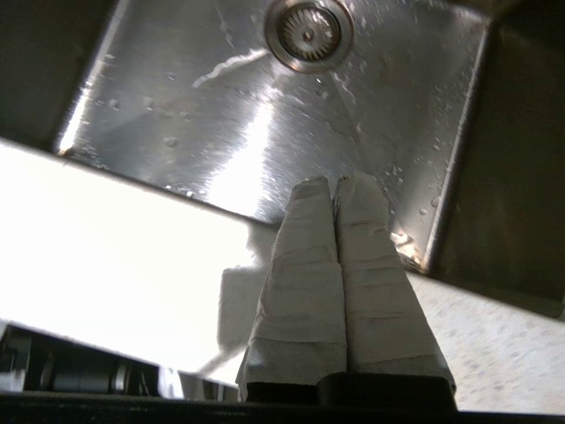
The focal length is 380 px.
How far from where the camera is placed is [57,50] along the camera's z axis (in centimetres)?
42.1

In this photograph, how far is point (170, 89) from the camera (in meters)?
0.481

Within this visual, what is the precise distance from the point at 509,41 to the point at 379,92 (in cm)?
17.1

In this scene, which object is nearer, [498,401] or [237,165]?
[498,401]

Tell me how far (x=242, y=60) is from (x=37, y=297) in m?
0.369

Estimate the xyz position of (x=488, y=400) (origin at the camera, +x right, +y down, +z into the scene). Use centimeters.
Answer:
(13.8, 12.6, 24.7)

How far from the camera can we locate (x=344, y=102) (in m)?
0.489

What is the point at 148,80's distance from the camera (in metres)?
0.481

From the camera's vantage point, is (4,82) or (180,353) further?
(4,82)

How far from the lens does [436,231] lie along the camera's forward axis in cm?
46.6

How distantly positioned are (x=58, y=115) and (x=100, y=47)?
4.12 inches

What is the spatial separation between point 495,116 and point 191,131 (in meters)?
0.369

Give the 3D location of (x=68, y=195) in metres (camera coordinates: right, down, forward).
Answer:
(-0.135, -0.010, 0.241)

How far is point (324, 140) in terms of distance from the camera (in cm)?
48.0

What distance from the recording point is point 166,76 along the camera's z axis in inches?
19.00

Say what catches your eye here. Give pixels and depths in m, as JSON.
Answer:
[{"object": "drain strainer", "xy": [308, 34], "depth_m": 0.501}]

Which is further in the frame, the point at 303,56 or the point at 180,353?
the point at 303,56

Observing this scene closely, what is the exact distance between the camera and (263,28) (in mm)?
496
